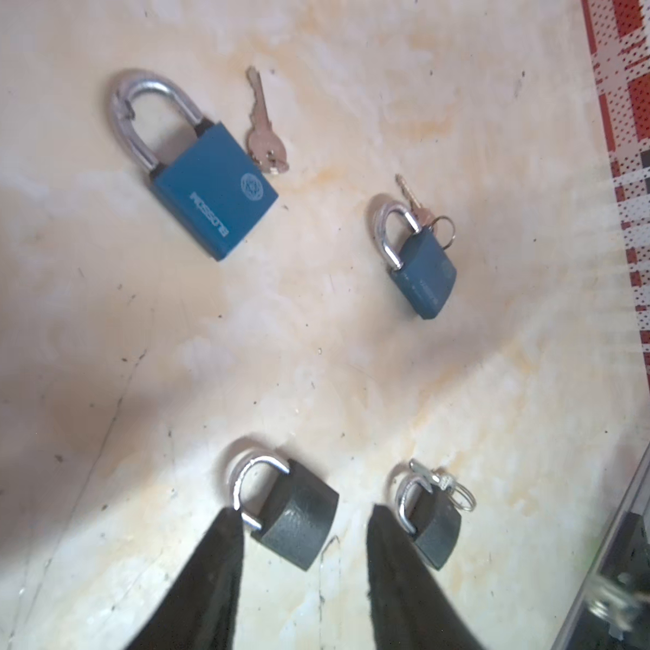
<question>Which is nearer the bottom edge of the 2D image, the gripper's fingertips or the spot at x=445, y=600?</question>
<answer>the spot at x=445, y=600</answer>
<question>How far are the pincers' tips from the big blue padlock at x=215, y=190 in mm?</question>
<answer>109 millimetres</answer>
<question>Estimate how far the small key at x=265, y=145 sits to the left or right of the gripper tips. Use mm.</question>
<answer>15 millimetres to the left</answer>
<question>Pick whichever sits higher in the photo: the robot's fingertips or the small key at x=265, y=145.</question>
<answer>the small key at x=265, y=145</answer>
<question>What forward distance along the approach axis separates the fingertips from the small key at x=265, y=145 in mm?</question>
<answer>116 millimetres</answer>
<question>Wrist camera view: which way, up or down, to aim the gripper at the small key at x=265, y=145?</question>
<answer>up</answer>
